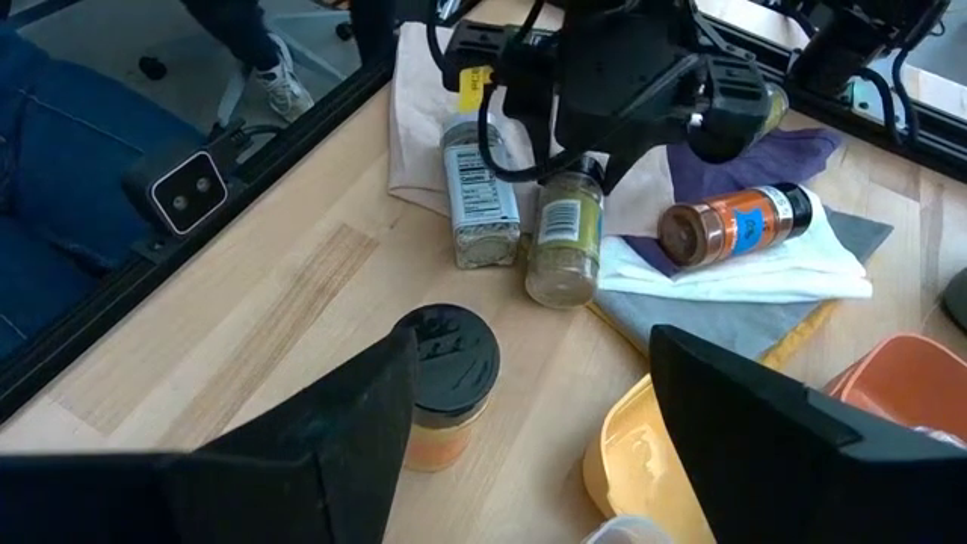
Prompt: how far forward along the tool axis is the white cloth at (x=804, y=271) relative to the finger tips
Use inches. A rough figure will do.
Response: 9 in

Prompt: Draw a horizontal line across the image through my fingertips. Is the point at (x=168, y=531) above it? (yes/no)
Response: No

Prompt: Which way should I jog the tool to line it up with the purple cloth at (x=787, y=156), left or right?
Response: Right

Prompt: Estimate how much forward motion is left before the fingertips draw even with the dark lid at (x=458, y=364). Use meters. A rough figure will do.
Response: 0.06 m

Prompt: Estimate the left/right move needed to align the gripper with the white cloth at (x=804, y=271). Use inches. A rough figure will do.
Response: Right: 9 in

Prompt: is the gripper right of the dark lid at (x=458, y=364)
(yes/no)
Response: Yes

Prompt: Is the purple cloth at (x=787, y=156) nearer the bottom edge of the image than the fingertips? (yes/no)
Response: No

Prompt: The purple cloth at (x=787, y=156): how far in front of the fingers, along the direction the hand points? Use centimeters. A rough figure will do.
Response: 33 cm

